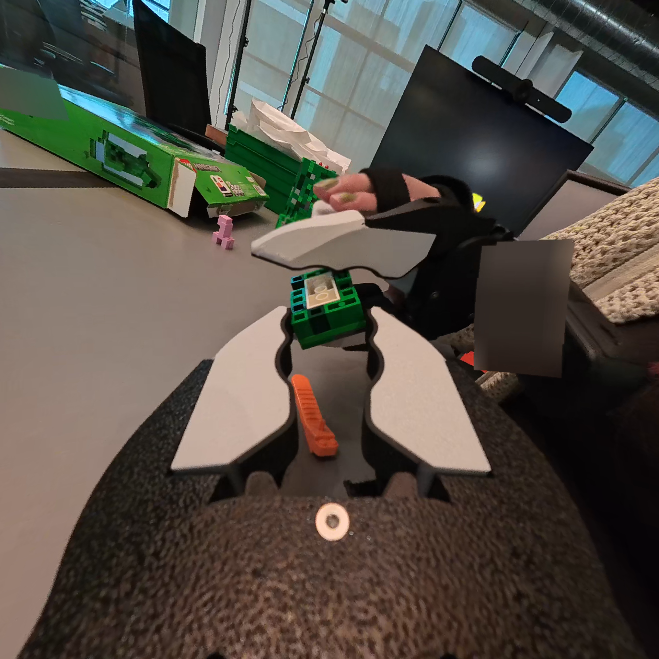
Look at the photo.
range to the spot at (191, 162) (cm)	40.0
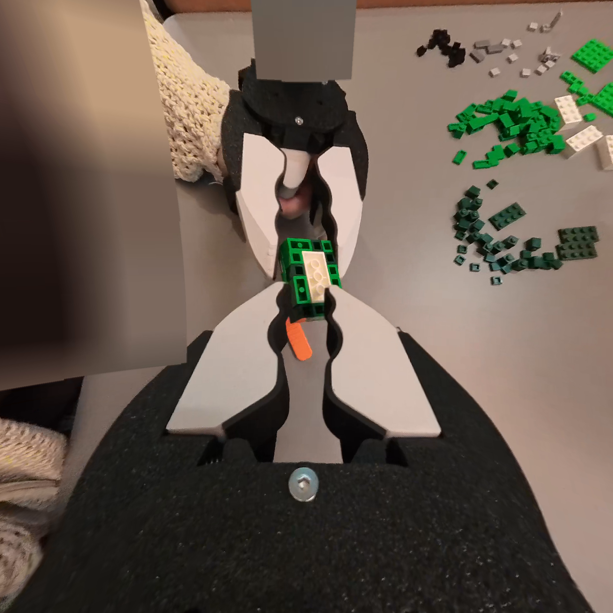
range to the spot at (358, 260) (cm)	26.1
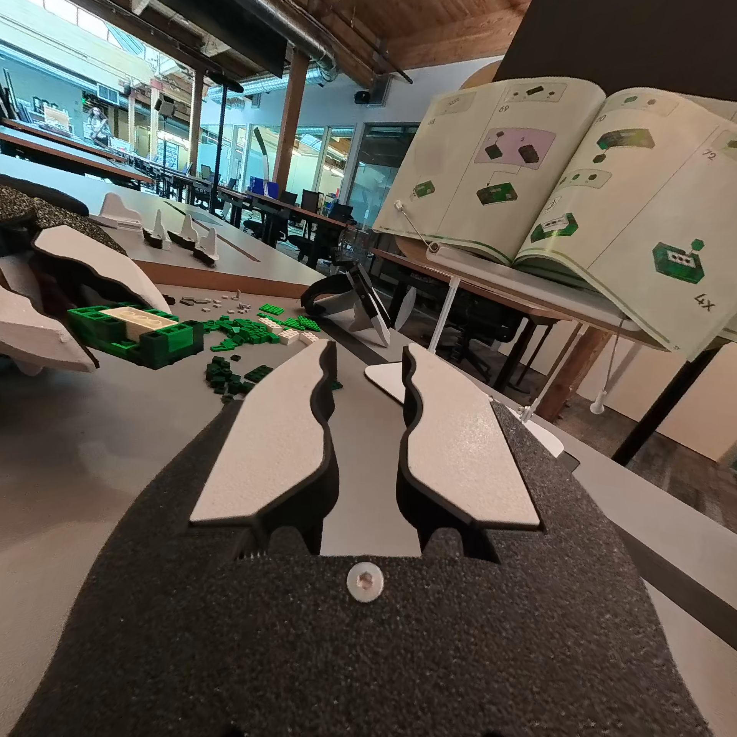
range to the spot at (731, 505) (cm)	197.2
